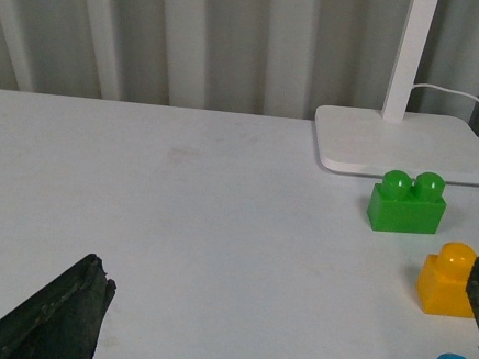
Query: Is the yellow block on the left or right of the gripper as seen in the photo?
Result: right
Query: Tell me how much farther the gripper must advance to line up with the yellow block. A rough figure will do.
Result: approx. 174 mm
